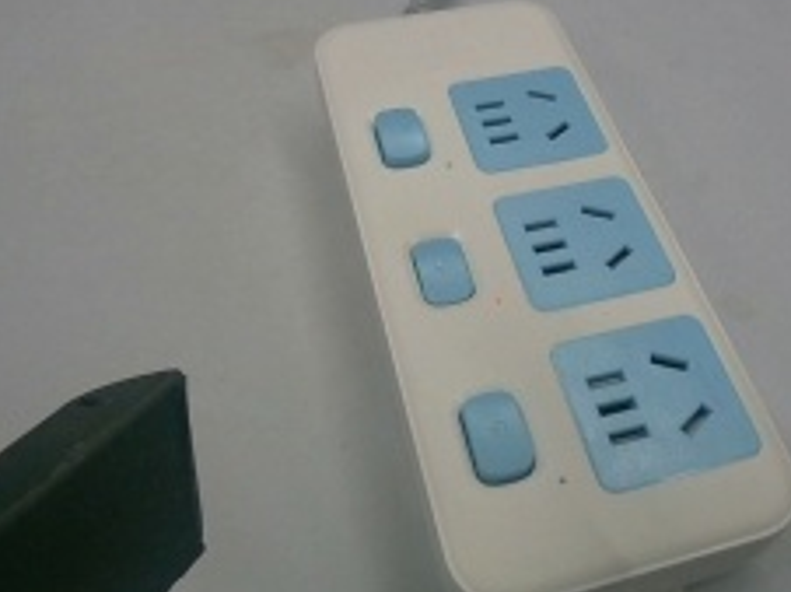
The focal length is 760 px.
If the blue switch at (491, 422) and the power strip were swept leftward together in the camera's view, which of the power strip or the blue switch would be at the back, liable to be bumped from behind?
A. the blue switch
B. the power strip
B. the power strip
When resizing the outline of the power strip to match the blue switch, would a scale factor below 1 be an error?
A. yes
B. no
B. no
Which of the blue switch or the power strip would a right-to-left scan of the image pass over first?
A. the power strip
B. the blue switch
A. the power strip
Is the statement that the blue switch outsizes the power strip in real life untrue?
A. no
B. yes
B. yes
